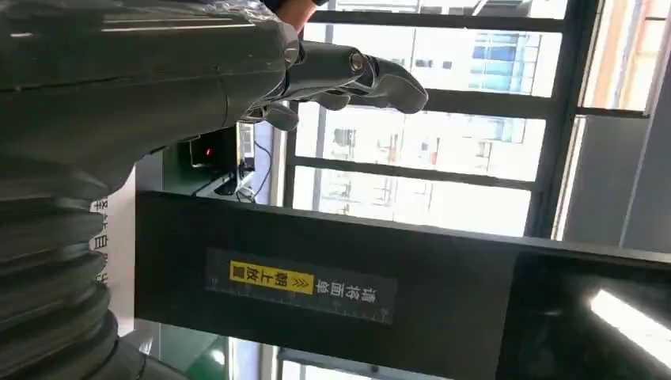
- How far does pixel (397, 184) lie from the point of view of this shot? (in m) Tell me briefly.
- In this image, the depth of pixel (397, 184) is roughly 2.846 metres.
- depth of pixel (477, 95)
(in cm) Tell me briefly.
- From where the picture was taken, pixel (477, 95) is about 261.4 centimetres away.
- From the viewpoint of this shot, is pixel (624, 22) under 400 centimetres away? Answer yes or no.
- Yes
